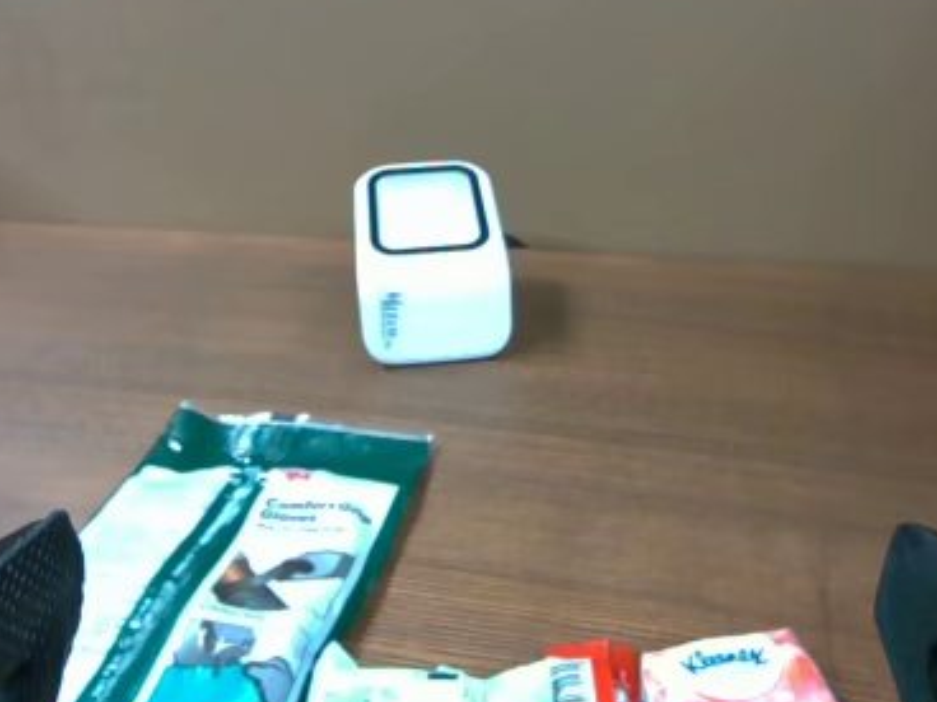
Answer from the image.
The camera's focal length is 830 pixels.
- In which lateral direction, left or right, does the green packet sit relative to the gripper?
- Left!
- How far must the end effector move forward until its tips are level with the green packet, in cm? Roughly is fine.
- The green packet is 20 cm ahead.
